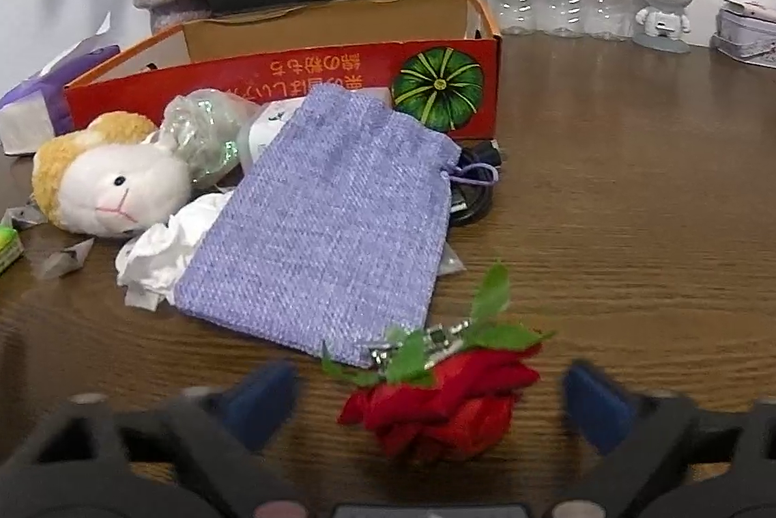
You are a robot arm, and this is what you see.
What's the purple cloth at [325, 244]'s width?
Approximately 9.6 cm

From this vantage point, how far off is the red cardboard box at [431, 47]?
Approximately 29.4 cm

Find the real distance, not the image one, between the purple cloth at [325, 244] and the red cardboard box at [431, 47].
Approximately 15.5 cm

Depth of the purple cloth at [325, 244] from the viewer?
Approximately 20.6 cm

